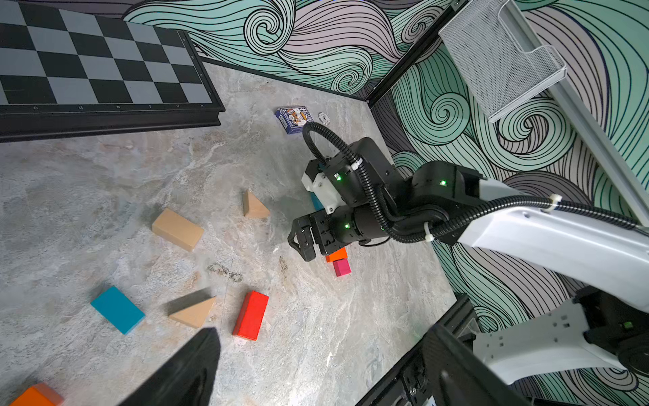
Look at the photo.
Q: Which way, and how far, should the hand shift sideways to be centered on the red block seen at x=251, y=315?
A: 10.0 cm left.
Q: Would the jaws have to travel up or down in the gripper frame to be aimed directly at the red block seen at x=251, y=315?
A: Down.
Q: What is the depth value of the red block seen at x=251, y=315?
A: 33.0 cm.
